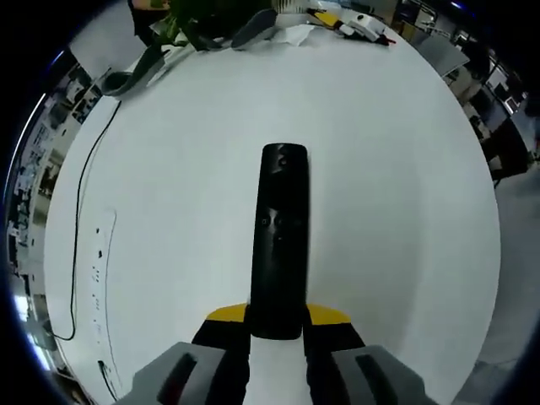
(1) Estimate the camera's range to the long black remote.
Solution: The distance from the camera to the long black remote comes out to 3.9 in.
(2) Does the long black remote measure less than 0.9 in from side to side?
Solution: No.
